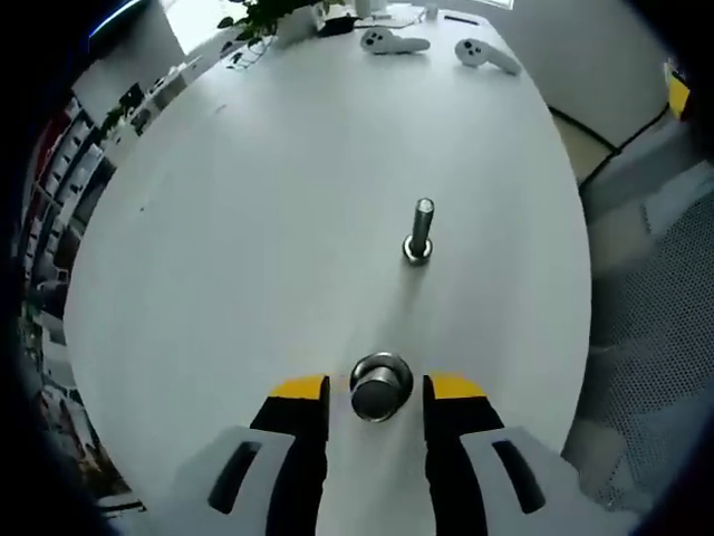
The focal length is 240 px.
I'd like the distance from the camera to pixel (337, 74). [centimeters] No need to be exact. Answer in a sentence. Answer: Seen from the camera, pixel (337, 74) lies at a depth of 30 centimeters.
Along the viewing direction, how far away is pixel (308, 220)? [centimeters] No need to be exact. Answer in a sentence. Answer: The z-distance from the camera to pixel (308, 220) is 20 centimeters.
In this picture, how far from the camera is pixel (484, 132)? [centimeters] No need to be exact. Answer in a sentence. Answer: The camera is separated from pixel (484, 132) by 22 centimeters.
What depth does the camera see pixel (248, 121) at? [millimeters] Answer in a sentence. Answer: The z-distance from the camera to pixel (248, 121) is 273 millimeters.
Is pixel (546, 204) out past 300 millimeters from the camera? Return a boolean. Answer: false
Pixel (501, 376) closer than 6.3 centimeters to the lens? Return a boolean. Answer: false
